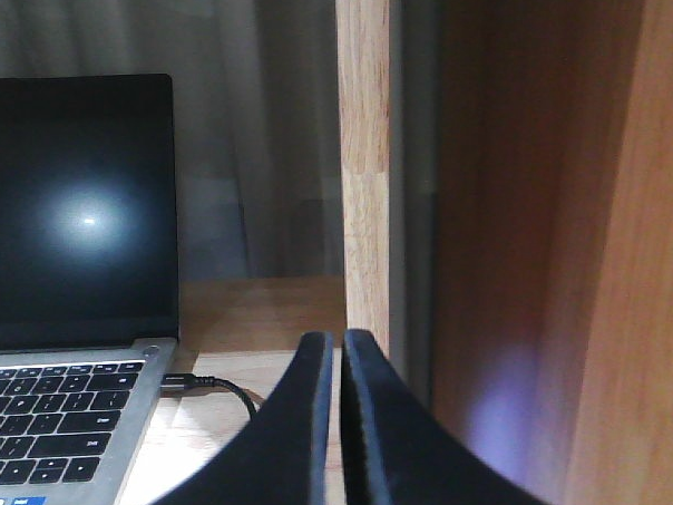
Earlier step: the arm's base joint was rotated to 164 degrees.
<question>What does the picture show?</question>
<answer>An open laptop with a dark screen and a black cable plugged into its side sits on a wooden surface, with dark gripper fingers in front and wooden panels to the right.</answer>
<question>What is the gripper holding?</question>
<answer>Nothing that can be seen.</answer>
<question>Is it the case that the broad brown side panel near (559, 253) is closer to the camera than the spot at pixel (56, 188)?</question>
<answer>Yep</answer>
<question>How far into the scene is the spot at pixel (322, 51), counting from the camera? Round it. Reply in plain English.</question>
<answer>It's 56 centimetres away.</answer>
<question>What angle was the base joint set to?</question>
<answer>164 degrees</answer>
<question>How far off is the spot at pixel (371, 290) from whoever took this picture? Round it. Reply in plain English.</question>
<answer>The depth is 23 centimetres.</answer>
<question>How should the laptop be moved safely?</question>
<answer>Unplug the cable from its side first, then support it by the base rather than the screen.</answer>
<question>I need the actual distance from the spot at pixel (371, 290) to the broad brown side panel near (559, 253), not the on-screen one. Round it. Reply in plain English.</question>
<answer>Close to 15 centimetres.</answer>
